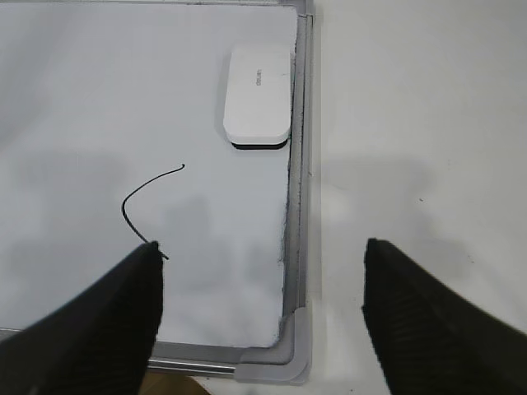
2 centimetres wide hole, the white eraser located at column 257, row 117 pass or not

no

